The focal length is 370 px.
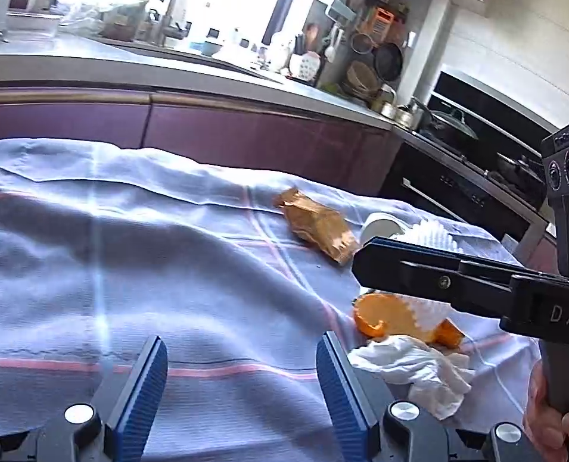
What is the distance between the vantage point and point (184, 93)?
67.9cm

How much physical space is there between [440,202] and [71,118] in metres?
1.625

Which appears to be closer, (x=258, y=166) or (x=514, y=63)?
(x=258, y=166)

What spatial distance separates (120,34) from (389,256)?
111.1 centimetres

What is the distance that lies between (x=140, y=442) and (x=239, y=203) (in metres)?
0.315

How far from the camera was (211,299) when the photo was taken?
23.9cm

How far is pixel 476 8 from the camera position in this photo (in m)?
1.691

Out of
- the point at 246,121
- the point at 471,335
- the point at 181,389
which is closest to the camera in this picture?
the point at 181,389

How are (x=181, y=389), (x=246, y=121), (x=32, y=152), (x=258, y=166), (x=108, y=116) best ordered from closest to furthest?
(x=181, y=389)
(x=32, y=152)
(x=108, y=116)
(x=246, y=121)
(x=258, y=166)

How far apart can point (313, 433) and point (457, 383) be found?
13.2 cm

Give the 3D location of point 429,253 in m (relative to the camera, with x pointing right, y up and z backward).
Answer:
(0.060, -0.009, -0.144)

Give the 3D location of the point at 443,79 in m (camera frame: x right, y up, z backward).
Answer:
(0.977, 0.912, -1.935)

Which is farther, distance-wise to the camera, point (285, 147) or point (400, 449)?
point (285, 147)

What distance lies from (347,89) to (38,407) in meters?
2.289

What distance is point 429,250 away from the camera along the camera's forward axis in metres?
0.149

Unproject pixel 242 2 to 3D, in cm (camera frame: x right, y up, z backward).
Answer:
(-16.6, 108.4, -148.7)

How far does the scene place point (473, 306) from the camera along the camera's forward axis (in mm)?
128

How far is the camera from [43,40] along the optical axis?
54.3cm

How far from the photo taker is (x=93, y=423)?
0.066 m

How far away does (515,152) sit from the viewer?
5.683 feet

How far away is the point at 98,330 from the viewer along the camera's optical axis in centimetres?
16.7

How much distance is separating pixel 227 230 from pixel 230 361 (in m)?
0.159

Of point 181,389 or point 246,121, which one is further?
point 246,121
